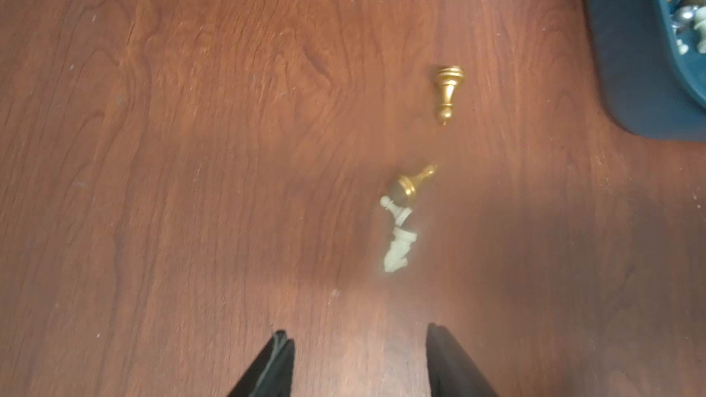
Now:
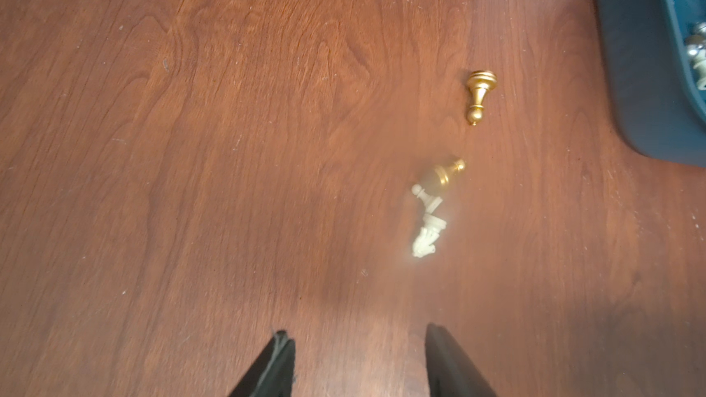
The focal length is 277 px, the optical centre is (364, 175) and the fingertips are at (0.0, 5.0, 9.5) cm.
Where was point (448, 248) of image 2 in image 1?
[421, 259]
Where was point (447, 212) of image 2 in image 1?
[420, 221]
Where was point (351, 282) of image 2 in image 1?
[322, 304]
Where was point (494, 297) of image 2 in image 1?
[473, 305]
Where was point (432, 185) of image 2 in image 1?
[400, 195]
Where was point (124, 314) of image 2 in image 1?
[100, 357]
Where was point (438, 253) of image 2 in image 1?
[411, 265]
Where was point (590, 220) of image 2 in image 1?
[576, 213]
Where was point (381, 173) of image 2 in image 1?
[348, 187]
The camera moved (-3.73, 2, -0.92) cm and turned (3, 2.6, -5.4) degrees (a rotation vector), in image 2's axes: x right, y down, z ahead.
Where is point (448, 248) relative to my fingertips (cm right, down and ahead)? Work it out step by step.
Match in image 1: (421, 259)
Lens distortion: small
With the camera's turn undone = (421, 259) rotated by (-3, -2.6, 5.4) degrees = (400, 279)
Shift in x = 400 − 448 = -48 px
Pixels from centre = 400 − 364 = 36 px
Depth = (focal length × move right − pixels from centre × move ahead) / shift = (277 × (-3.73) − 36 × (-0.92)) / (-48) = (-1033.21 − (-33.12)) / (-48) = -1000.09 / (-48) = 20.8 cm
Right of the camera ≈ 6.3 cm
Down from the camera ≈ 5.1 cm
Offset = (right, down, depth) − fingertips = (6.3, 5.1, 20.8) − (0.0, 5.0, 9.5) = (6.3, 0.1, 11.3) cm
Between the fingers? no
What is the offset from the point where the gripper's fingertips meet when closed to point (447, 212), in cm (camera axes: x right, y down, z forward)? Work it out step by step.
Match in image 1: (420, 221)
Lens distortion: small
With the camera's turn undone = (420, 221) rotated by (-3, -2.6, 5.4) degrees = (402, 240)
Shift in x = 402 − 447 = -45 px
Pixels from centre = 402 − 364 = 38 px
Depth = (focal length × move right − pixels from centre × move ahead) / shift = (277 × (-3.73) − 38 × (-0.92)) / (-45) = (-1033.21 − (-34.96)) / (-45) = -998.25 / (-45) = 22.2 cm
Right of the camera ≈ 6.6 cm
Down from the camera ≈ 2.7 cm
Offset = (right, down, depth) − fingertips = (6.6, 2.7, 22.2) − (0.0, 5.0, 9.5) = (6.6, -2.3, 12.7) cm
Between the fingers? no
